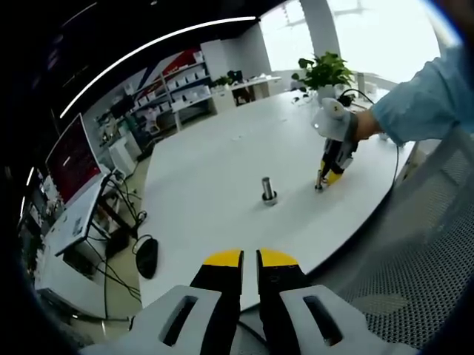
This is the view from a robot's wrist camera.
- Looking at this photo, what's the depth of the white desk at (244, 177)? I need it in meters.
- ~0.469 m
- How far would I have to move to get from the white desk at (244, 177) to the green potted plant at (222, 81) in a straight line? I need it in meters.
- ~3.165 m
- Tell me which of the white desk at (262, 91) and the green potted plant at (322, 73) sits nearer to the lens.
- the green potted plant
